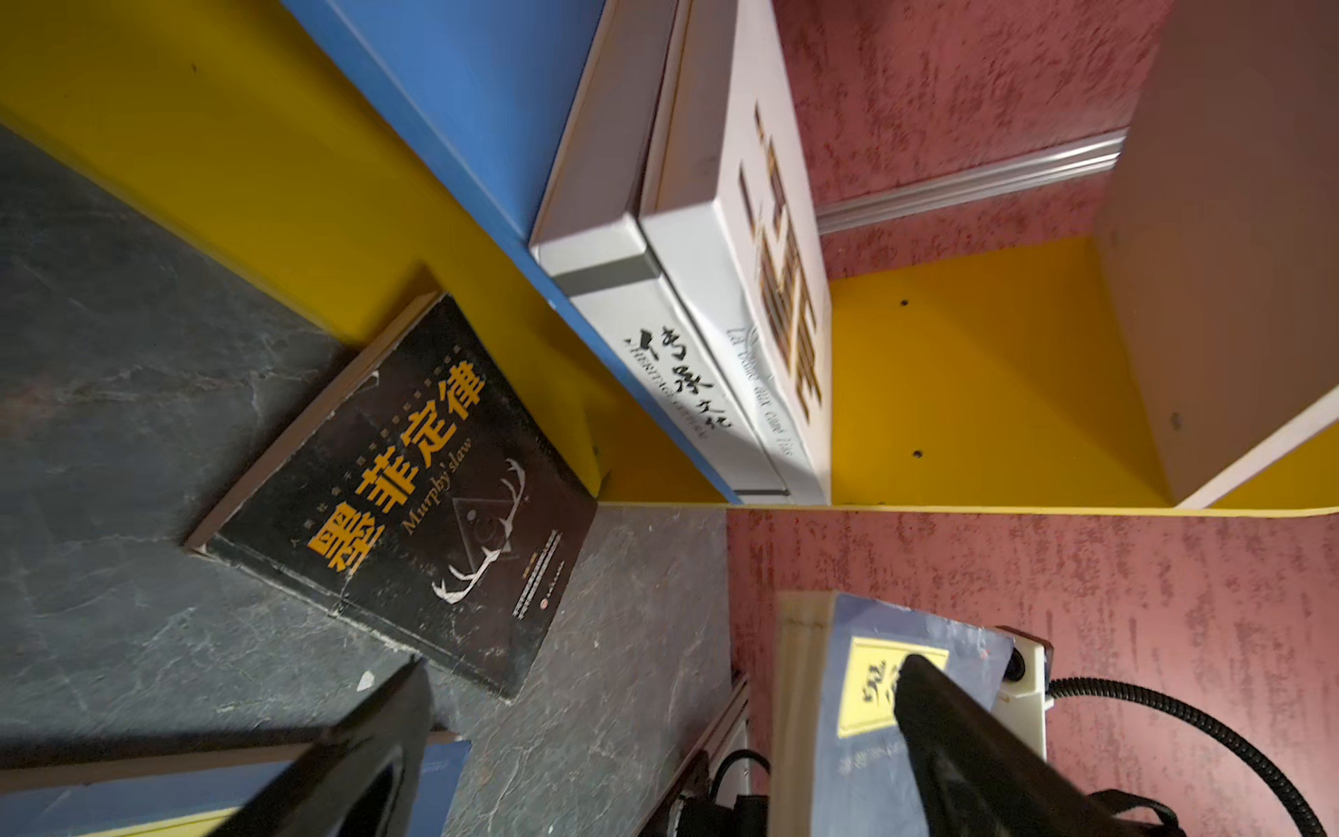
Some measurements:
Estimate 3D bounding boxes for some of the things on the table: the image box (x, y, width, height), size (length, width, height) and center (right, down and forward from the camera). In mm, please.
1. black book: [186, 294, 410, 406], [204, 140, 38], [-124, 54, 283] mm

